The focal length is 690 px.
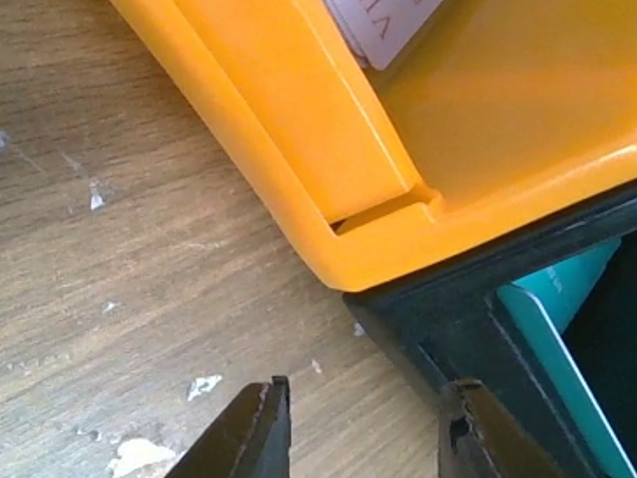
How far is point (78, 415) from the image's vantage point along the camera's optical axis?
5.54 inches

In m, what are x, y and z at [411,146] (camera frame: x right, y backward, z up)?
(0.020, -0.147, 0.020)

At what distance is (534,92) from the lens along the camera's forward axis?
0.139 m

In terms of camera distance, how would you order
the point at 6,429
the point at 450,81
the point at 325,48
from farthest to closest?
1. the point at 450,81
2. the point at 6,429
3. the point at 325,48

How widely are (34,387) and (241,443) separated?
0.073 m

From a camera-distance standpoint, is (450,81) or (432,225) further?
(450,81)

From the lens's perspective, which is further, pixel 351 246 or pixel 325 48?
pixel 351 246

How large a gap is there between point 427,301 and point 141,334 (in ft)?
0.195

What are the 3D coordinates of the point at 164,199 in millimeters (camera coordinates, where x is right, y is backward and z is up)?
(-32, -147, 9)

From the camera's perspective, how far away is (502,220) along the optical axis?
0.127 meters

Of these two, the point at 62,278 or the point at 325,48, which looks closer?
the point at 325,48

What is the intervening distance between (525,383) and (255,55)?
3.74 inches

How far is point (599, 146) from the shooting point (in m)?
0.119

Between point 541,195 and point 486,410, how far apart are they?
0.177ft

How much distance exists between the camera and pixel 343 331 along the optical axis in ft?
0.599

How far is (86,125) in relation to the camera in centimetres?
13.4

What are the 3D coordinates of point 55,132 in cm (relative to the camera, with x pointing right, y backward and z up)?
(-4.9, -13.1, 2.0)

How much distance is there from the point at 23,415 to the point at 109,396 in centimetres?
1.6

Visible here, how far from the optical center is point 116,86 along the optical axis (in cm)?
13.7

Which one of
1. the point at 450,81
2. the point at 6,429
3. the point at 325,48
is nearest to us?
the point at 325,48

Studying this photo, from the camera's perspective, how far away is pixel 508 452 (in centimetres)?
7.2

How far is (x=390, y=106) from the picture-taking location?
0.165 meters

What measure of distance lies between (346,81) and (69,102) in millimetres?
55
